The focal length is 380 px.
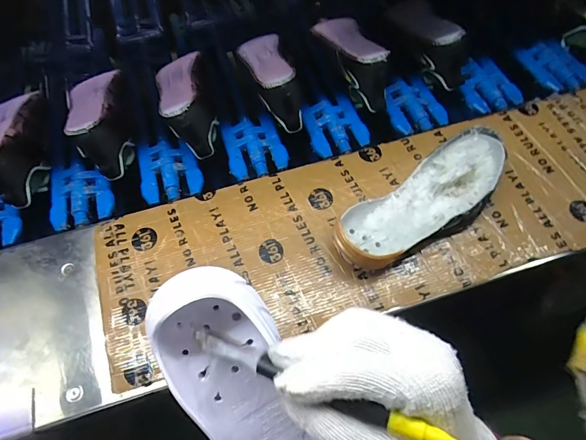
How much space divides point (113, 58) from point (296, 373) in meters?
0.723

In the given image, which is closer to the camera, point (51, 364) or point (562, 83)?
point (51, 364)

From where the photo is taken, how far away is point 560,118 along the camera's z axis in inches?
23.59

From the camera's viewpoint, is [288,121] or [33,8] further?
[33,8]

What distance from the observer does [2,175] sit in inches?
20.22

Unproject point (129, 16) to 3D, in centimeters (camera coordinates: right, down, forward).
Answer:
(-33.5, -41.8, 77.4)

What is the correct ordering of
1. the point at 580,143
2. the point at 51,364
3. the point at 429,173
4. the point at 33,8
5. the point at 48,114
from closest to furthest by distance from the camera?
the point at 51,364 → the point at 429,173 → the point at 580,143 → the point at 48,114 → the point at 33,8

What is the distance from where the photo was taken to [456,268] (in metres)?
0.490

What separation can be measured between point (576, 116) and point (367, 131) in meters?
0.318

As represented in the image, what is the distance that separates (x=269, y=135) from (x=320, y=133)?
0.284 ft

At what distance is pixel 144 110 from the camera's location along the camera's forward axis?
0.654 m

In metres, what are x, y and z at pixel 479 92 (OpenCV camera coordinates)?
(0.329, -0.225, 0.682)

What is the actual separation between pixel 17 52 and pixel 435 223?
0.867 meters

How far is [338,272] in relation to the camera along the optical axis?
48.9 centimetres

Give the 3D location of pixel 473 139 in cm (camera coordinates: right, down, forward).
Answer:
(24.0, -10.6, 51.2)

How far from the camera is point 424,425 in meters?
0.201

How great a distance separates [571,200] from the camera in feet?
1.761

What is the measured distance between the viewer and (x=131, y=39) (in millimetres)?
740

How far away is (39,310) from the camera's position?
0.468 meters

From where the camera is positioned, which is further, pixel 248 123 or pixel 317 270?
pixel 248 123

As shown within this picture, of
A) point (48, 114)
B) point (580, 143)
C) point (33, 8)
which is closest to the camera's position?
point (580, 143)

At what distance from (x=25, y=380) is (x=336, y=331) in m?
0.407

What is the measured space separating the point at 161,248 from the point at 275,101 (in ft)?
0.894
